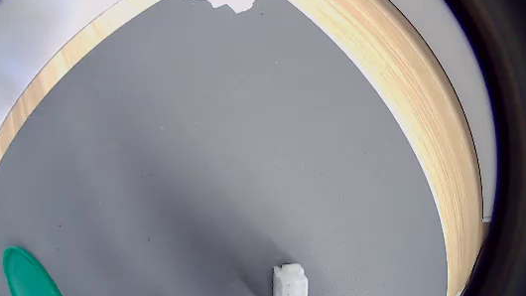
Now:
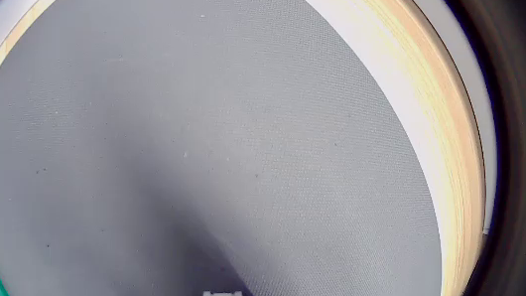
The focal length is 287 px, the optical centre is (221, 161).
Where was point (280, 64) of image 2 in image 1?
[328, 100]
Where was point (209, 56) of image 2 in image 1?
[283, 94]
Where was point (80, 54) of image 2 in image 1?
[176, 82]
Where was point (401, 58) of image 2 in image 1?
[405, 88]
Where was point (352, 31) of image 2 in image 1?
[372, 72]
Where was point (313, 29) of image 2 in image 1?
[347, 73]
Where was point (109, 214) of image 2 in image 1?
[215, 206]
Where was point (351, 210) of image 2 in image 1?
[375, 195]
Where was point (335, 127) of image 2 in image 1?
[363, 142]
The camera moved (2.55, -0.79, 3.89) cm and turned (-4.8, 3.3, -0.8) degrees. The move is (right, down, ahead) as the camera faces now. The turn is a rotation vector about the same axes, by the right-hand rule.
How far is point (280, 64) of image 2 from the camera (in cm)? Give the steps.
Same point in image 1: (328, 100)
Lens distortion: too large to triangulate
Depth by eye ≈ 8.2 cm
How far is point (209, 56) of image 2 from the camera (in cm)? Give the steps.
Same point in image 1: (283, 94)
Lens distortion: too large to triangulate
Depth by eye ≈ 8.3 cm
